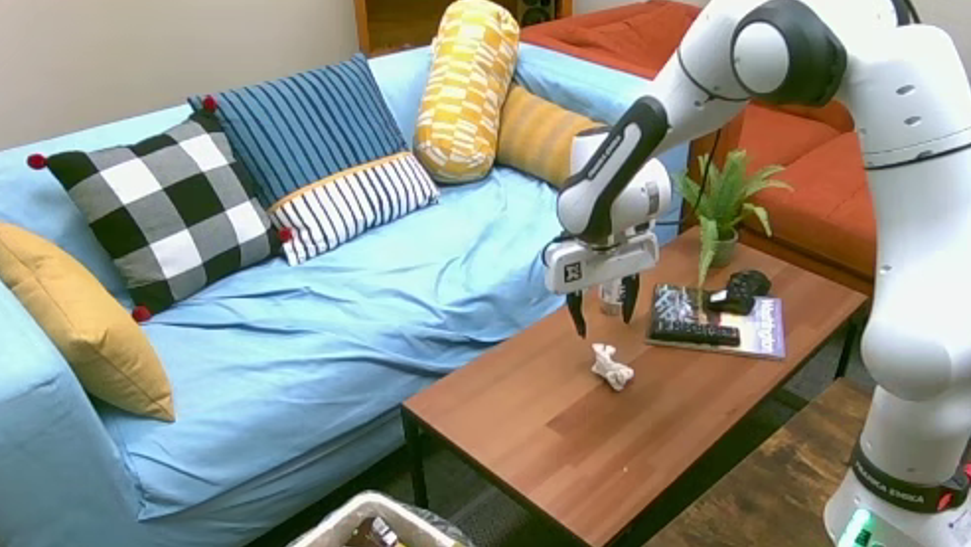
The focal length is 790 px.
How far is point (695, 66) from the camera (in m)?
0.909
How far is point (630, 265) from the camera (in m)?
1.305
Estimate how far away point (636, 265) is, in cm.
131.1
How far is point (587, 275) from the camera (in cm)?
127.5
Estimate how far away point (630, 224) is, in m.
1.124
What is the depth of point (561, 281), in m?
1.257
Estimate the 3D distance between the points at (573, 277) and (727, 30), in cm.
50.0
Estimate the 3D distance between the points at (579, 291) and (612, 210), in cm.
24.1
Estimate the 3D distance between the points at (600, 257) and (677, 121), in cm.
36.1
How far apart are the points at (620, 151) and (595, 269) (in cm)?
30.8
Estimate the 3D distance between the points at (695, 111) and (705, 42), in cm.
8.4
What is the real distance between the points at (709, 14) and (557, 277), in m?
0.492
